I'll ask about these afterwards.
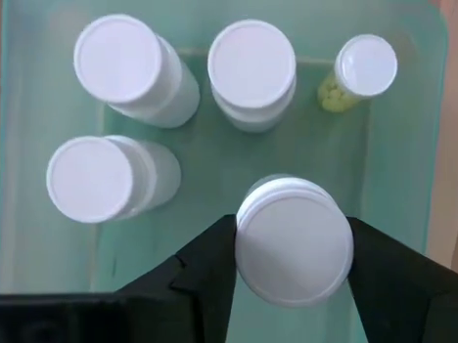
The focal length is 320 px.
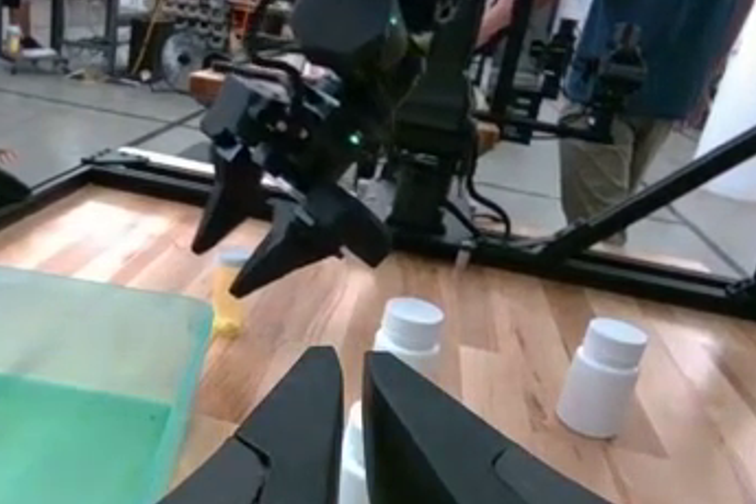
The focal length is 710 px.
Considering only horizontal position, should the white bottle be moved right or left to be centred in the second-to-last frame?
right
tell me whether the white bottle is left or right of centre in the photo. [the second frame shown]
right
